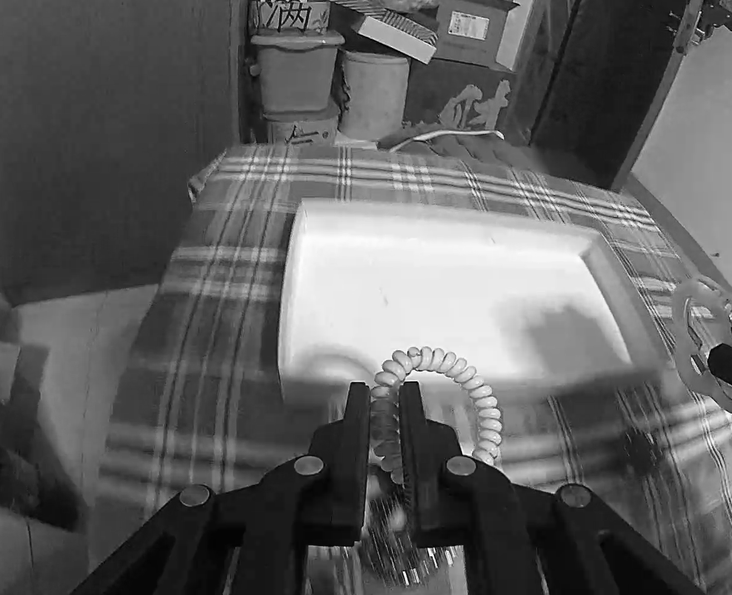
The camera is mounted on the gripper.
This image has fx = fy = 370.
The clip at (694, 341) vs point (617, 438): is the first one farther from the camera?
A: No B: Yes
A
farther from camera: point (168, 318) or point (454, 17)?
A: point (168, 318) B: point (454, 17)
B
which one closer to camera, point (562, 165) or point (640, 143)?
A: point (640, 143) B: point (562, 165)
A
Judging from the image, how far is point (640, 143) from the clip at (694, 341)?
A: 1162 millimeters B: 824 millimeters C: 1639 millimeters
A
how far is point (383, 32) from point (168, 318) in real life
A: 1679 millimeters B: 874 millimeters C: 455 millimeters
B
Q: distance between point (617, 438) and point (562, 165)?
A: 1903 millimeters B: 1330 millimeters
A
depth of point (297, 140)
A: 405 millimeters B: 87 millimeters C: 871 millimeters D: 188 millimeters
C
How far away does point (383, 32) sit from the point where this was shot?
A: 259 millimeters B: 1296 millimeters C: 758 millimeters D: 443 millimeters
C
